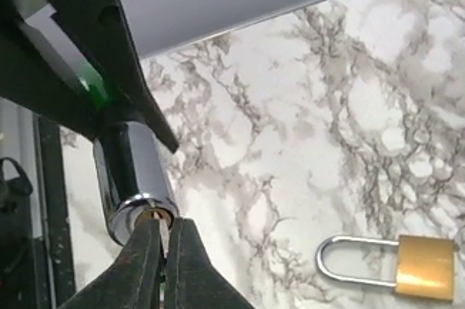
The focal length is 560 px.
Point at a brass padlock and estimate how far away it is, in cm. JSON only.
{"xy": [424, 275], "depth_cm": 46.8}
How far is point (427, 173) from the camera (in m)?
0.55
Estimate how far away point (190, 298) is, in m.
0.09
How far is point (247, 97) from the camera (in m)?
0.66
